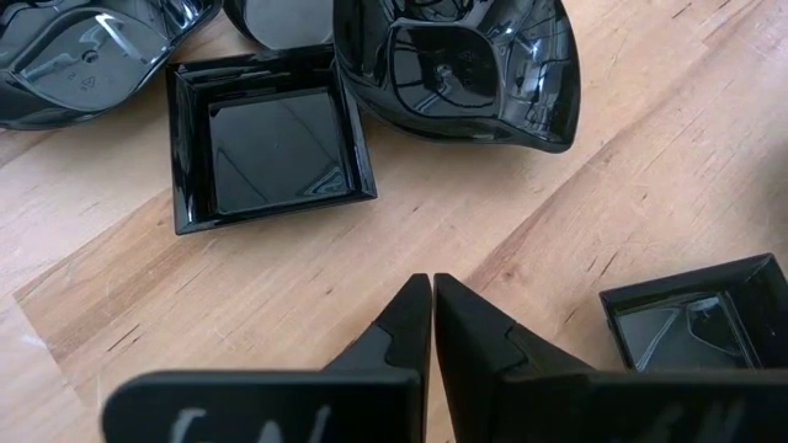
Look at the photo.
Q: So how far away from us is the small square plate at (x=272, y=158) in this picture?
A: Depth: 14cm.
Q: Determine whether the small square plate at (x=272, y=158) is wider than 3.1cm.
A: yes
